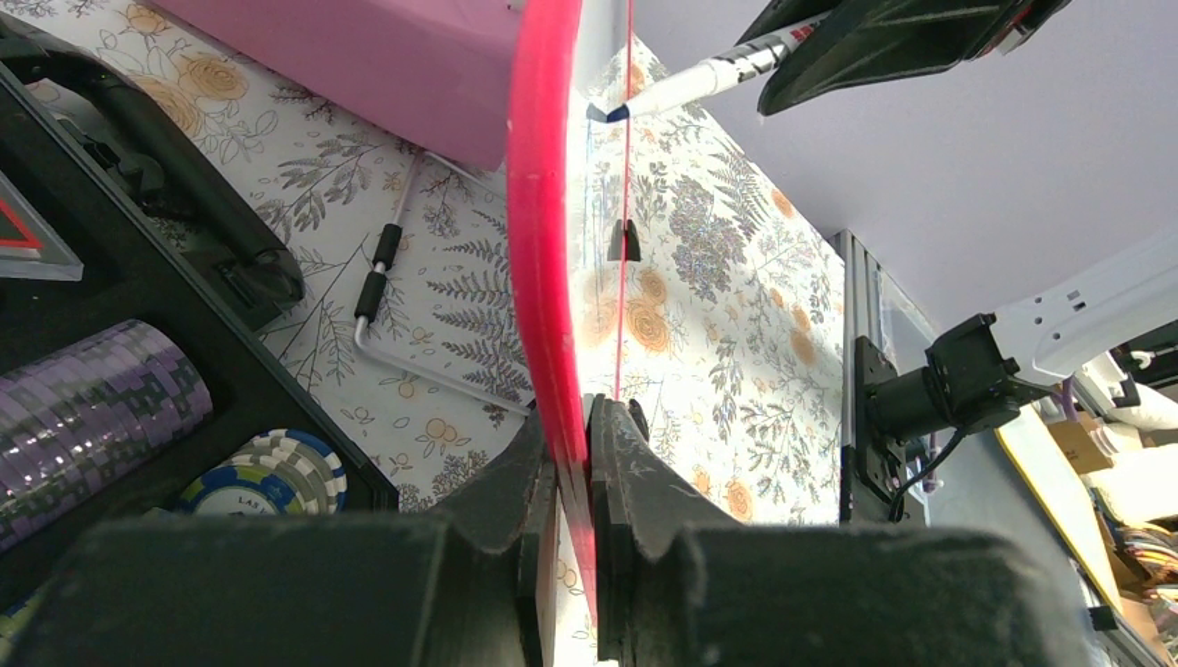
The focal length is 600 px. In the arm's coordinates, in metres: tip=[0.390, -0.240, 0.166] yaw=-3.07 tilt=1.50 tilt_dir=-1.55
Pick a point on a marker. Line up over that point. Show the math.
Marker: pixel (755, 59)
Where the gripper would land: (369, 551)
Gap right in the picture ≈ 0.017 m
Gap up in the picture ≈ 0.096 m
Picture right, in the arm's axes = (cos(yaw), sin(yaw)) = (cos(-3.07), sin(-3.07)) = (-0.997, -0.072)
Picture up, in the arm's axes = (-sin(yaw), cos(yaw)) = (0.072, -0.997)
Move = gap right · picture right + gap up · picture up = 0.017 · (-0.997, -0.072) + 0.096 · (0.072, -0.997) = (-0.010, -0.097) m
Target = tip + move = (0.390, -0.240) + (-0.010, -0.097) = (0.380, -0.337) m
Length of the move = √((-0.010)² + (-0.097)²) = 0.098 m
Lined up before moving (within 0.02 m)? 0.098 ≥ 0.02, so no
